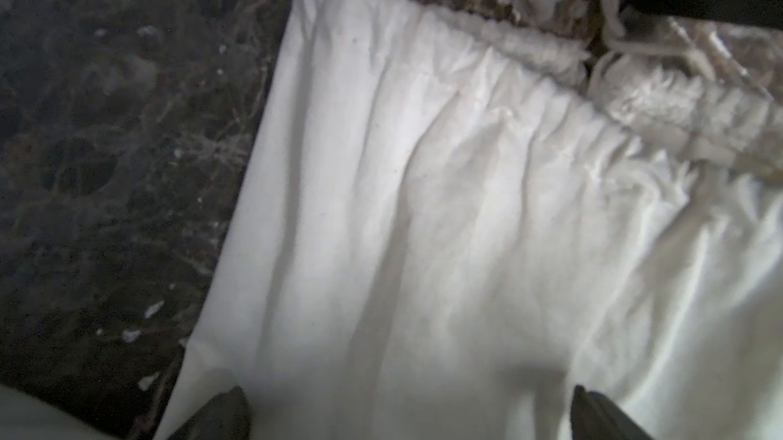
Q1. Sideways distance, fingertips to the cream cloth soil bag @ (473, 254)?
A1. 17 mm to the right

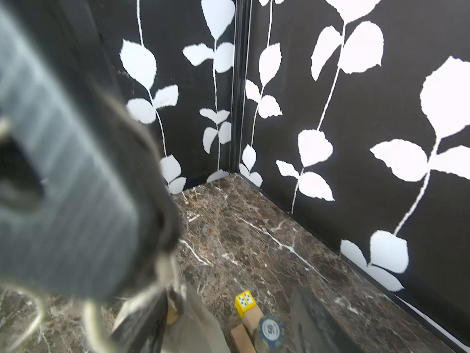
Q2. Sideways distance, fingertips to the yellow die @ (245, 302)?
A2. 34 mm to the right

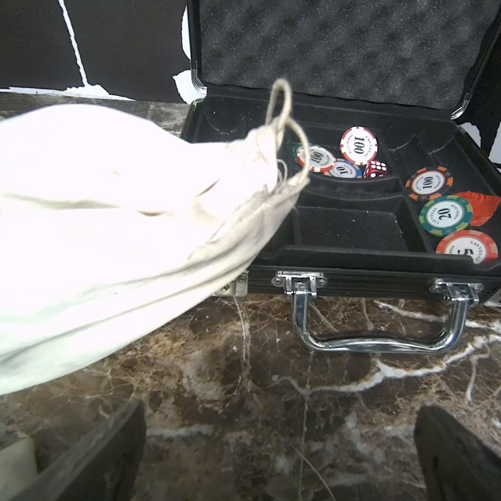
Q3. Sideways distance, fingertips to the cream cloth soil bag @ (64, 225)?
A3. 72 mm to the left

